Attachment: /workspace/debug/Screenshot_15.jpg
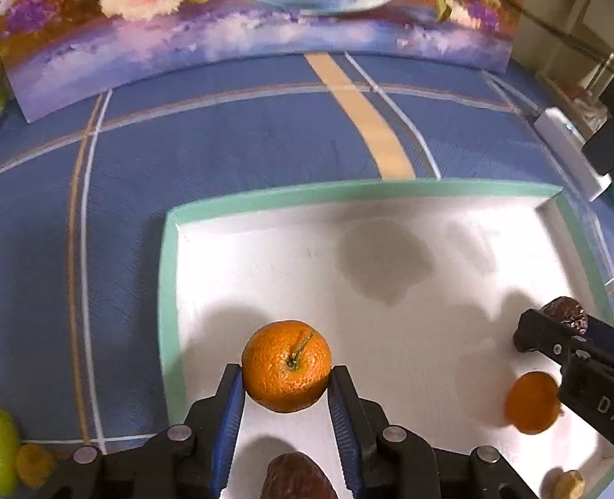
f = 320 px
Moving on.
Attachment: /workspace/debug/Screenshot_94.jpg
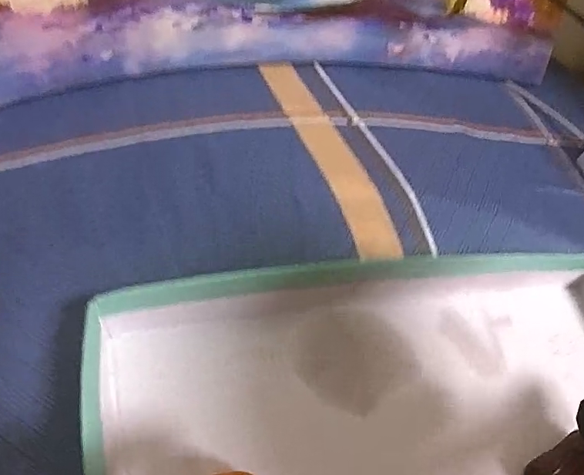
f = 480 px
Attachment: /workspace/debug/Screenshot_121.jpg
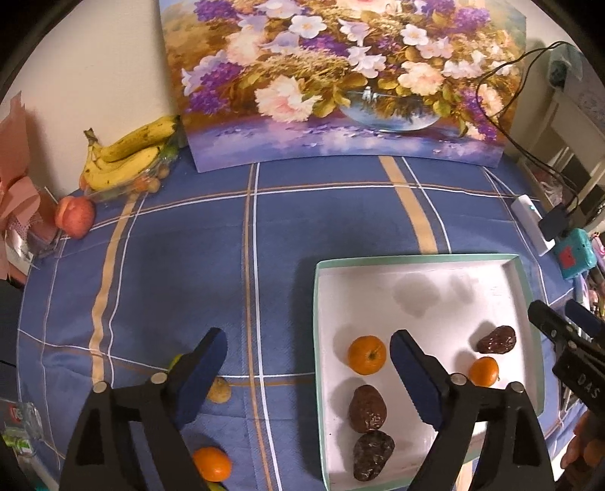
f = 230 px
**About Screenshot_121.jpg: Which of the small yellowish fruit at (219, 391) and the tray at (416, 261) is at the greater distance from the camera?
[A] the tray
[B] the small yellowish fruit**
[A]

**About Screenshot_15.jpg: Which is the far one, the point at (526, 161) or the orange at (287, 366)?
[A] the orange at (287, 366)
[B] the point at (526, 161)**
[B]

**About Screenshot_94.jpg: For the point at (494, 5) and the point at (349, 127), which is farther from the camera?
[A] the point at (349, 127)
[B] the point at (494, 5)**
[B]

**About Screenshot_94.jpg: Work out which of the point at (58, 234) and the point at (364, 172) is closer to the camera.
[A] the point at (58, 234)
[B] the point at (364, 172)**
[A]

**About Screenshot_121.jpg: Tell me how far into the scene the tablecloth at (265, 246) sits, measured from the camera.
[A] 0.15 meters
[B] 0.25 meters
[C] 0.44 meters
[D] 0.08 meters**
[B]

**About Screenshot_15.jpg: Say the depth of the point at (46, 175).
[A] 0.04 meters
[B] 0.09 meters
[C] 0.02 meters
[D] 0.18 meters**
[D]

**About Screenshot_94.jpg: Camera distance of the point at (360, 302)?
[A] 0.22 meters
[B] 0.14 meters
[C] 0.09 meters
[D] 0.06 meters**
[A]

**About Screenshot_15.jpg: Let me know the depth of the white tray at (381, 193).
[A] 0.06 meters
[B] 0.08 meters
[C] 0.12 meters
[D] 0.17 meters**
[D]

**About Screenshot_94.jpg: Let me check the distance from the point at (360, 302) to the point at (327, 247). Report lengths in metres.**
0.03 meters

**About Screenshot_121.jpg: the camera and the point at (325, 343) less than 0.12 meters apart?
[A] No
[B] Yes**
[A]

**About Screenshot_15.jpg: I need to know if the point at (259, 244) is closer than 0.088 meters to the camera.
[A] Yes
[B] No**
[B]

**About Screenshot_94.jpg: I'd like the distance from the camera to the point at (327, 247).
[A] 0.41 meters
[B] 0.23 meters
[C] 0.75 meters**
[B]

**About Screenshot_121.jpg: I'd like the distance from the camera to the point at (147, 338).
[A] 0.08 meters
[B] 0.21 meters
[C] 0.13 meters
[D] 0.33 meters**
[B]

